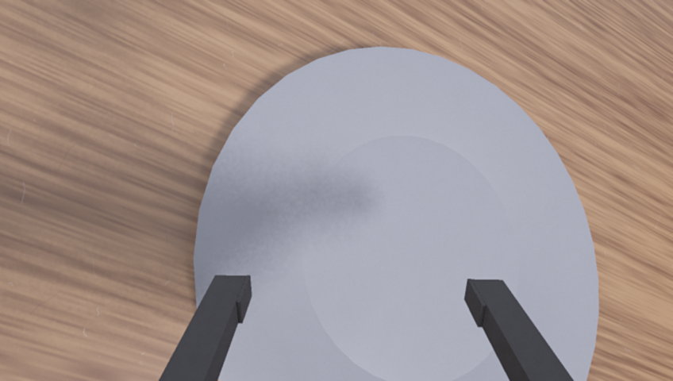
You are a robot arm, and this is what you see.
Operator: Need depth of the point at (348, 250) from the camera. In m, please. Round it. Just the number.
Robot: 0.22
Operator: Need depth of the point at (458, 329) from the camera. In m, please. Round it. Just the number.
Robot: 0.23
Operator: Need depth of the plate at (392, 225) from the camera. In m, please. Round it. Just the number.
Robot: 0.24
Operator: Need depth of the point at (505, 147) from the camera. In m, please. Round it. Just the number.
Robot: 0.27
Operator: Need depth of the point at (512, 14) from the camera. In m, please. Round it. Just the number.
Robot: 0.33
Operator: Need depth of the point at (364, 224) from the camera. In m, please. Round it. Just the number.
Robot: 0.23
